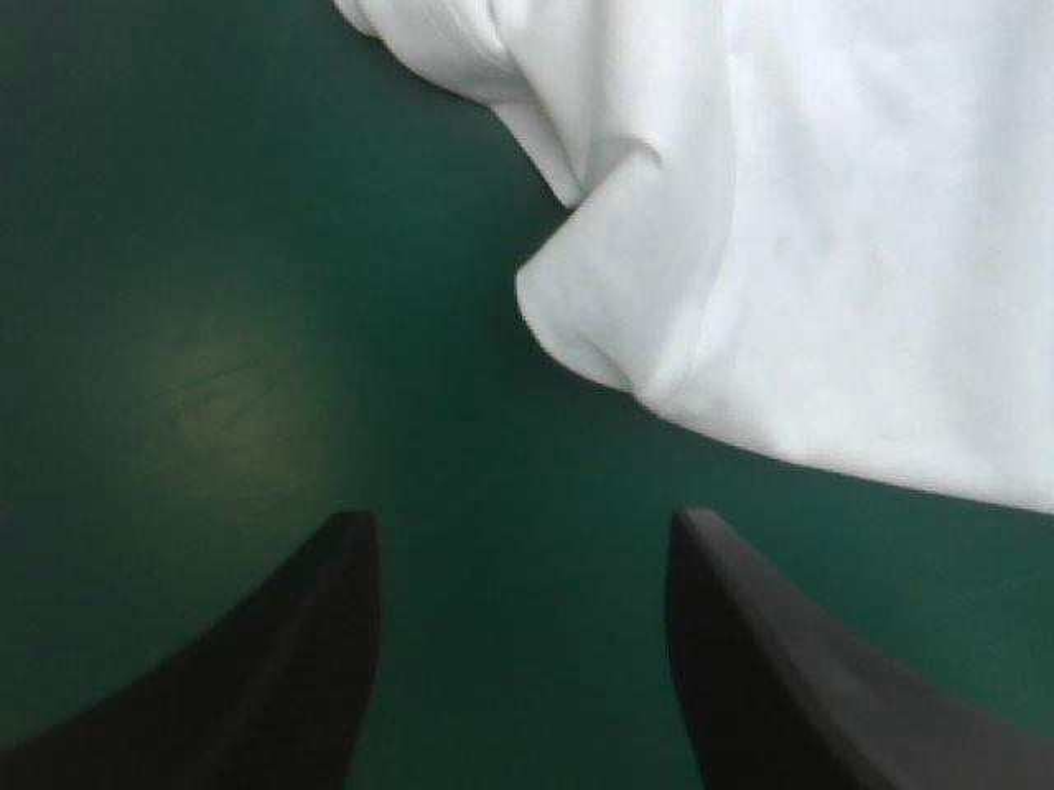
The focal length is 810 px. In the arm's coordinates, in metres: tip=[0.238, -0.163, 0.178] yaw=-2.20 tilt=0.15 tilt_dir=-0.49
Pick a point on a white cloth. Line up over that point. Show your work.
White cloth: at (802, 255)
Going straight down, the gripper lands at: (532, 394)
Error right in the picture ~ 0.070 m
Error up in the picture ~ 0.035 m
Picture right, in the arm's axes = (cos(yaw), sin(yaw)) = (cos(-2.20), sin(-2.20)) = (-0.589, -0.808)
Picture up, in the arm's axes = (-sin(yaw), cos(yaw)) = (0.808, -0.589)
Move = error right * picture right + error up * picture up = 0.070 * (-0.589, -0.808) + 0.035 * (0.808, -0.589) = (-0.013, -0.077) m
New position = tip + move = (0.238, -0.163) + (-0.013, -0.077) = (0.225, -0.240) m
Length of the move = sqrt((-0.013)**2 + (-0.077)**2) = 0.078 m
Lined up before moving (within 0.02 m)? 0.078 >= 0.02, so no
